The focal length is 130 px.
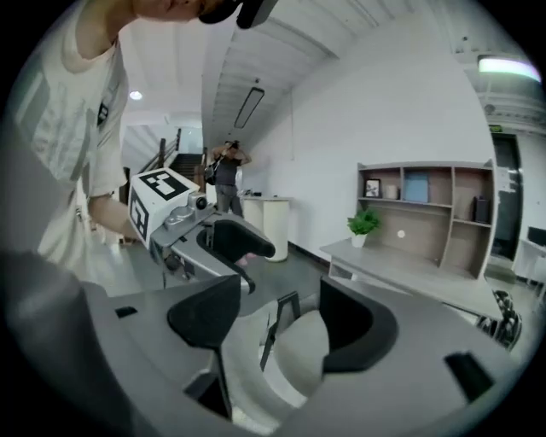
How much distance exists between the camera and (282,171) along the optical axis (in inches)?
77.89

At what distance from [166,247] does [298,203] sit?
164.1 cm

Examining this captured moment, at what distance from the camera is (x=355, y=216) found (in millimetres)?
843

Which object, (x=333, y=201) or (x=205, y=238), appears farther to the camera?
(x=333, y=201)

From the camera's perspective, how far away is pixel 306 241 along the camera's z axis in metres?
1.573

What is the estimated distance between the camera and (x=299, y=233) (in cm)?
170.7

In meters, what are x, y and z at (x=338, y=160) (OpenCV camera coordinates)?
(0.579, -0.516, 1.097)

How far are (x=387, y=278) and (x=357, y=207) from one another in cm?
55.4

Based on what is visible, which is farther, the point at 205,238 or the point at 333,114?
the point at 333,114

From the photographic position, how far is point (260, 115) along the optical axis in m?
2.428

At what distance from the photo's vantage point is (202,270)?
0.346 feet

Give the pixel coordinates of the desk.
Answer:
[398, 263]

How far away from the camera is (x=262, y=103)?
2.003 meters

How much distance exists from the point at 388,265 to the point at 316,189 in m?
1.028

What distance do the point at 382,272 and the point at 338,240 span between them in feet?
2.228

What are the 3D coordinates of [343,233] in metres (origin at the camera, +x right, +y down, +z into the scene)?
(0.617, 0.168, 1.113)

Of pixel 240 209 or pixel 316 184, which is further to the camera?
pixel 240 209

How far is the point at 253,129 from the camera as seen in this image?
9.981 ft
